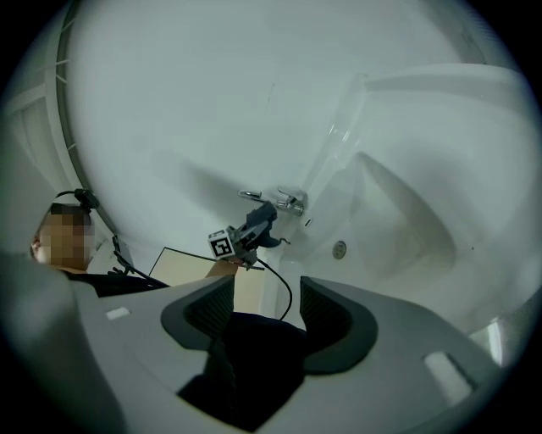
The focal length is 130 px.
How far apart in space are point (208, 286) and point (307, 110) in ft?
1.53

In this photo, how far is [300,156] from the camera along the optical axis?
1.407 ft

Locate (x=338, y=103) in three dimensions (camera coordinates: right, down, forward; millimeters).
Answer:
(202, -334, 286)

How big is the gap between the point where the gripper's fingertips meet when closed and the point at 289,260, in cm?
64.7

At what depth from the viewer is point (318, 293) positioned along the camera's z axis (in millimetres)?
67

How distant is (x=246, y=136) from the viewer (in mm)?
396

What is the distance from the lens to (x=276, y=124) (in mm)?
361

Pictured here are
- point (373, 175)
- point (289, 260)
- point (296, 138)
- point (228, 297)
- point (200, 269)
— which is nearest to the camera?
point (228, 297)

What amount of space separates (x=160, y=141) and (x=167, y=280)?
113.6 centimetres

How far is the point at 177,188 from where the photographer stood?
0.57 m

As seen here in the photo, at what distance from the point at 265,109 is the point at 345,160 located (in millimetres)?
288

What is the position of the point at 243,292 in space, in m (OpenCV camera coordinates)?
(-0.228, 0.642, 0.961)

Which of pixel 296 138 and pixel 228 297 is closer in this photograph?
pixel 228 297

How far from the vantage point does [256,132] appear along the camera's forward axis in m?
0.38

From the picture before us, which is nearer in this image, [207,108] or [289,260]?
[207,108]

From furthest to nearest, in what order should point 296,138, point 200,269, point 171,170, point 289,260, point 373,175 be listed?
point 200,269 > point 289,260 > point 171,170 > point 296,138 > point 373,175

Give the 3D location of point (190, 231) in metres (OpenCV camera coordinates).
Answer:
(-0.573, 0.120, 0.818)

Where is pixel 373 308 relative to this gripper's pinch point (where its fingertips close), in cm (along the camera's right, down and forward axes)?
(5.5, -0.9, -6.4)

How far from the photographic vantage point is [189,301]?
5.0cm

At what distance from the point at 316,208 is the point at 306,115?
31.8cm

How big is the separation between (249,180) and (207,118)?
0.28 metres

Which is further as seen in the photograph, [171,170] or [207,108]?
[171,170]

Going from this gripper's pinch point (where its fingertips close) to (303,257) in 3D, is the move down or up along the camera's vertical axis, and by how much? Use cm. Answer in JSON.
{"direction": "down", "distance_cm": 16.6}

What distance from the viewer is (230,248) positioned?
0.36 m

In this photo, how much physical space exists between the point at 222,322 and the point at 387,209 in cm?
41.2

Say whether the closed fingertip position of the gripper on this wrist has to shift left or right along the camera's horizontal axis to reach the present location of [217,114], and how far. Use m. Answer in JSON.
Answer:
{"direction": "left", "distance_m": 0.170}

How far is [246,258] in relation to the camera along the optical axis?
1.338ft
